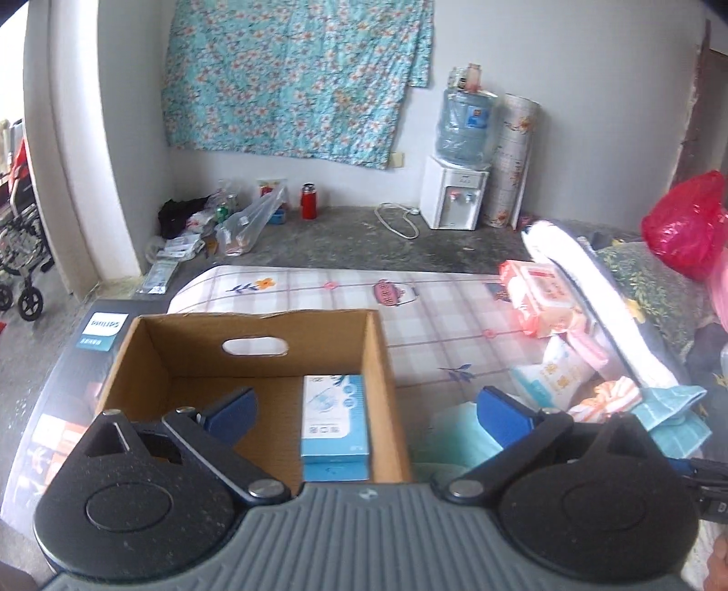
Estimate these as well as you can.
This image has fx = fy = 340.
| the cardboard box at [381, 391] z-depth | 1 foot. |
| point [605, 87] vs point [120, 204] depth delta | 1 foot. |
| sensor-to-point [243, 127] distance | 5 feet. |
